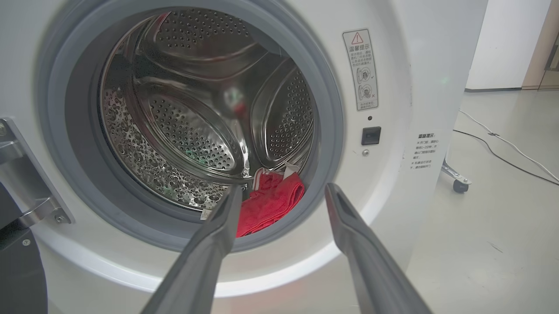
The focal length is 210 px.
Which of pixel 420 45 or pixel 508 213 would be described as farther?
pixel 508 213

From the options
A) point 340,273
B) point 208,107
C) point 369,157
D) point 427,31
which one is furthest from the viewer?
point 208,107

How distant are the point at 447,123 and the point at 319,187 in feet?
0.487

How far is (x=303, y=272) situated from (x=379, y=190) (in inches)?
6.42

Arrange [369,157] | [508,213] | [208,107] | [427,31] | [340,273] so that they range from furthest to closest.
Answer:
[508,213] → [208,107] → [340,273] → [369,157] → [427,31]

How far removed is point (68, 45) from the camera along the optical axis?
181mm

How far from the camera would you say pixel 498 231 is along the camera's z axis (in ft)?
2.396

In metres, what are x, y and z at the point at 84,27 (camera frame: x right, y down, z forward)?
(-0.175, -0.127, 0.176)

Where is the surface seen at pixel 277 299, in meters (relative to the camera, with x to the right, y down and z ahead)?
(-0.004, 0.221, 0.357)

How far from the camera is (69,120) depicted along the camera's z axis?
0.724 feet

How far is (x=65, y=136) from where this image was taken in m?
0.220

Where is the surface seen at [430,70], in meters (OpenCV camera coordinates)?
(0.136, -0.090, 0.186)

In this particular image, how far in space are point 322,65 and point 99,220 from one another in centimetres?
32.6

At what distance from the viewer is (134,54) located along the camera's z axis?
1.551ft

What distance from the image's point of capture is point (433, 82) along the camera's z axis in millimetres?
191

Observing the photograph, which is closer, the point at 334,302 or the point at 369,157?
the point at 369,157

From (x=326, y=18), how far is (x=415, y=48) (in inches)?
3.24

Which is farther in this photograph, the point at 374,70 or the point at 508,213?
the point at 508,213

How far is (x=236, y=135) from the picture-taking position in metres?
0.612

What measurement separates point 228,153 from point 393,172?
1.612 feet

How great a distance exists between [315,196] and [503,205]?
3.454 ft

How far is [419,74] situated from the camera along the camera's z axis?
0.625ft

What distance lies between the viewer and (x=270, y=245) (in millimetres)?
302
